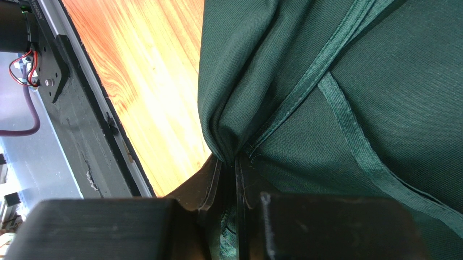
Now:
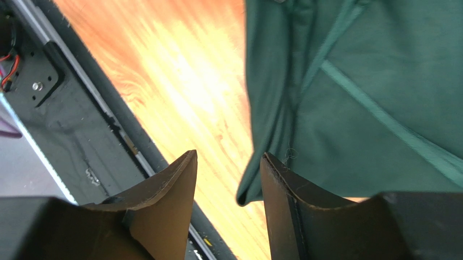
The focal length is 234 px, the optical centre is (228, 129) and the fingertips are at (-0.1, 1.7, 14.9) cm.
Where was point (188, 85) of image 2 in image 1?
[164, 88]
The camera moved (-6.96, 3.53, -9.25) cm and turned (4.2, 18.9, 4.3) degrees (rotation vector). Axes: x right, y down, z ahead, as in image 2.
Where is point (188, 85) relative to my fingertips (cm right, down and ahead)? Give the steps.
In image 1: (164, 88)
Lens distortion: small
Corrected for the turn = (164, 88) rotated by (-4.2, -18.9, -4.3) degrees = (67, 109)
Disparity in x = 67 - 188 = -121 px
Pixels from centre = 67 - 228 = -161 px
Depth = (focal length * move right - pixels from centre * move ahead) / disparity = (234 * (-6.96) - (-161) * (-9.25)) / (-121) = (-1628.64 - 1489.25) / (-121) = -3117.89 / (-121) = 25.8 cm
Right of the camera = (x - centre x) * depth / focal length = (188 - 228) * 25.8 / 234 = -4.4 cm
Down from the camera = (y - centre y) * depth / focal length = (85 - 129) * 25.8 / 234 = -4.9 cm
Offset = (right, down, depth) - fingertips = (-4.4, -4.9, 25.8) - (-0.1, 1.7, 14.9) = (-4.3, -6.6, 10.9) cm
Would the fingertips close on that exact spot? no
